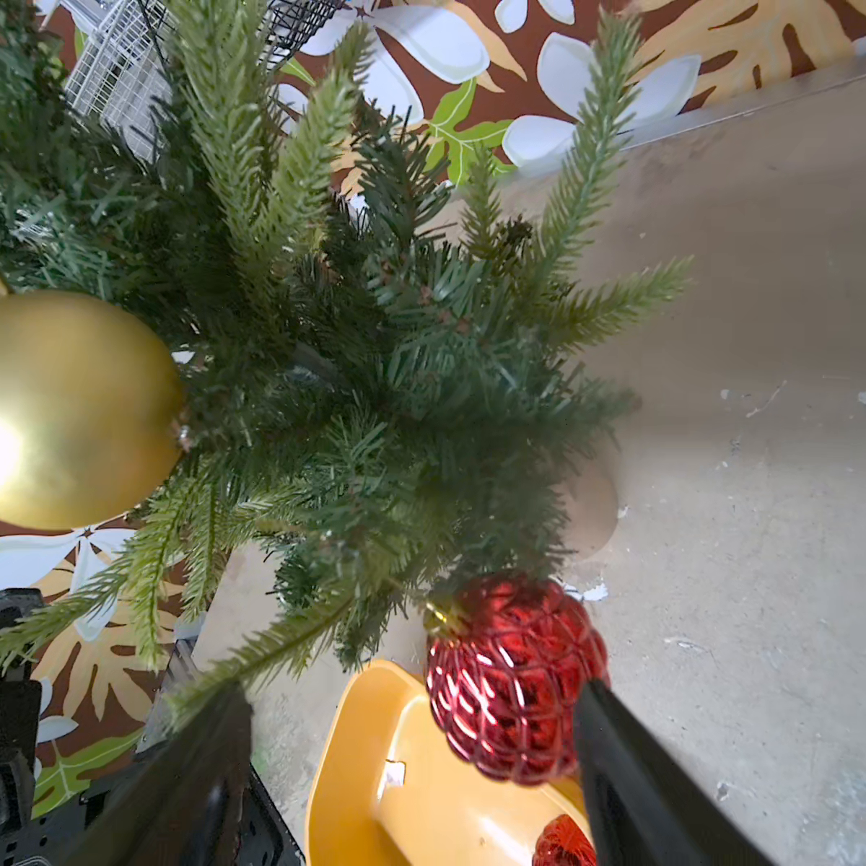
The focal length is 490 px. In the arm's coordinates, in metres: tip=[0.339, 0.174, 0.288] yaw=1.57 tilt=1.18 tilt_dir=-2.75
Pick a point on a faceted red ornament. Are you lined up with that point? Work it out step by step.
Faceted red ornament: at (509, 672)
Spot straight below the gripper: (540, 722)
Error right in the image ≈ -0.003 m
Error up in the image ≈ 0.010 m
Image right, in the arm's axes = (cos(yaw), sin(yaw)) = (cos(1.57), sin(1.57)) = (0.001, 1.000)
Image up, in the arm's axes = (-sin(yaw), cos(yaw)) = (-1.000, 0.001)
Move = error right * image right + error up * image up = -0.003 * (0.001, 1.000) + 0.010 * (-1.000, 0.001) = (-0.010, -0.003) m
New position = tip + move = (0.339, 0.174) + (-0.010, -0.003) = (0.329, 0.171) m
Length of the move = sqrt((-0.010)^2 + (-0.003)^2) = 0.010 m
Lined up (within 0.02 m)? 0.010 < 0.02, so yes
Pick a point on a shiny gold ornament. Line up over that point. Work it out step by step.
Shiny gold ornament: at (47, 386)
Spot straight below the gripper: (540, 722)
Error right in the image ≈ -0.047 m
Error up in the image ≈ 0.058 m
Image right, in the arm's axes = (cos(yaw), sin(yaw)) = (cos(1.57), sin(1.57)) = (0.001, 1.000)
Image up, in the arm's axes = (-sin(yaw), cos(yaw)) = (-1.000, 0.001)
Move = error right * image right + error up * image up = -0.047 * (0.001, 1.000) + 0.058 * (-1.000, 0.001) = (-0.058, -0.047) m
New position = tip + move = (0.339, 0.174) + (-0.058, -0.047) = (0.281, 0.127) m
Length of the move = sqrt((-0.058)^2 + (-0.047)^2) = 0.075 m
Lined up before the move (within 0.02 m)? 0.075 >= 0.02, so no
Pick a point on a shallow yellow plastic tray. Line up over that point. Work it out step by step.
Shallow yellow plastic tray: at (404, 807)
Spot straight below the gripper: (540, 722)
Error right in the image ≈ -0.265 m
Error up in the image ≈ -0.040 m
Image right, in the arm's axes = (cos(yaw), sin(yaw)) = (cos(1.57), sin(1.57)) = (0.001, 1.000)
Image up, in the arm's axes = (-sin(yaw), cos(yaw)) = (-1.000, 0.001)
Move = error right * image right + error up * image up = -0.265 * (0.001, 1.000) + (-0.040) * (-1.000, 0.001) = (0.040, -0.265) m
New position = tip + move = (0.339, 0.174) + (0.040, -0.265) = (0.379, -0.091) m
Length of the move = sqrt(0.040^2 + (-0.265)^2) = 0.268 m
Lined up before the move (within 0.02 m)? 0.268 >= 0.02, so no
